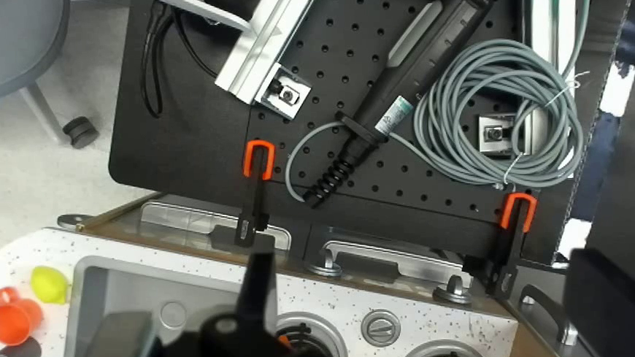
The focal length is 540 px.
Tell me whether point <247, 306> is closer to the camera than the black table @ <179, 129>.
Yep
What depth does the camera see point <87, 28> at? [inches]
Around 49.4 inches
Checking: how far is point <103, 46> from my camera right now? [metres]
Around 1.256 metres
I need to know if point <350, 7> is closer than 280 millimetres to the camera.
Nope
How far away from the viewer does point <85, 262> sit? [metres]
Around 0.728 metres
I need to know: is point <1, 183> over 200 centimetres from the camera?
Nope
